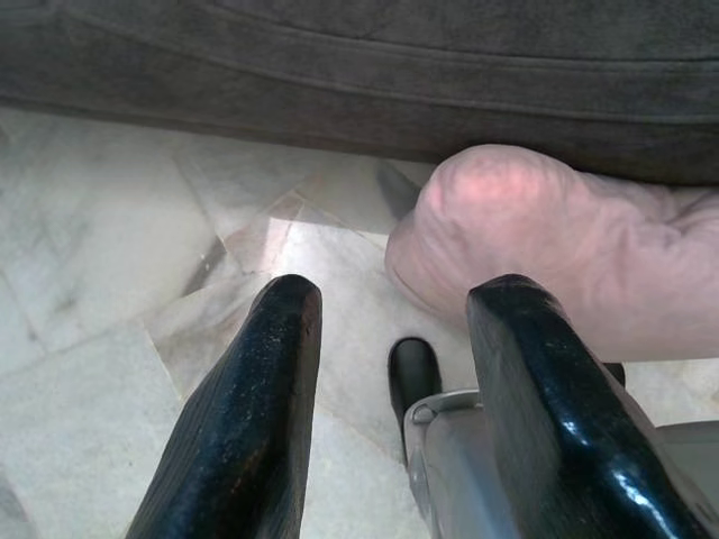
(1) What is the distance between the camera and the point at (260, 312)?
[A] 13.6 centimeters [B] 7.7 centimeters
Solution: [B] 7.7 centimeters
(2) How far does the point at (181, 327) lie from the point of view of this shot?
[A] 27.4 centimeters [B] 106.2 centimeters [C] 43.0 centimeters [D] 67.6 centimeters
Solution: [D] 67.6 centimeters
(3) Now find how far the point at (639, 343) is from the point at (181, 327).
[A] 172.6 centimeters [B] 83.5 centimeters [C] 120.0 centimeters [D] 58.1 centimeters
Solution: [D] 58.1 centimeters
(4) What's the camera depth reading for the point at (397, 273)?
[A] 49.6 centimeters [B] 182.0 centimeters [C] 118.0 centimeters [D] 76.5 centimeters
Solution: [A] 49.6 centimeters
(5) The point at (144, 399) — depth?
[A] 46.2 centimeters [B] 67.0 centimeters
Solution: [B] 67.0 centimeters
(6) how much behind the point at (485, 252) is the point at (47, 378)
[A] 61.9 centimeters [B] 34.9 centimeters
Solution: [B] 34.9 centimeters
(7) How far does the camera sit from the point at (639, 343)?
[A] 22.1 centimeters [B] 38.3 centimeters
Solution: [B] 38.3 centimeters
(8) What's the spatial distance between the point at (485, 252) and the point at (47, 378)?
[A] 107.9 centimeters [B] 68.5 centimeters
Solution: [B] 68.5 centimeters
